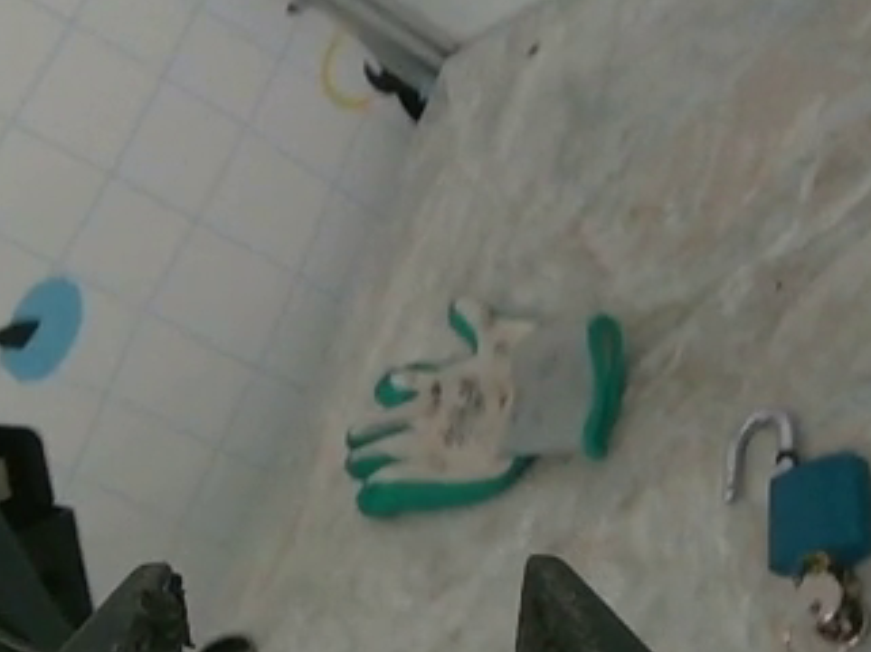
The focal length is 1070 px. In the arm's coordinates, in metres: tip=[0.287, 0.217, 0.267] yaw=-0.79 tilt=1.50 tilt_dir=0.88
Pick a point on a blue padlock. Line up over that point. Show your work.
Blue padlock: at (818, 514)
Where the gripper would land: right of the image
Error right in the image ≈ -0.065 m
Error up in the image ≈ 0.184 m
Image right, in the arm's axes = (cos(yaw), sin(yaw)) = (cos(-0.79), sin(-0.79)) = (0.704, -0.710)
Image up, in the arm's axes = (-sin(yaw), cos(yaw)) = (0.710, 0.704)
Move = error right × image right + error up × image up = -0.065 × (0.704, -0.710) + 0.184 × (0.710, 0.704) = (0.085, 0.176) m
Target = tip + move = (0.287, 0.217) + (0.085, 0.176) = (0.372, 0.393) m
Distance to move = √(0.085² + 0.176²) = 0.195 m
Already lined up (within 0.02 m)? 0.195 ≥ 0.02, so no
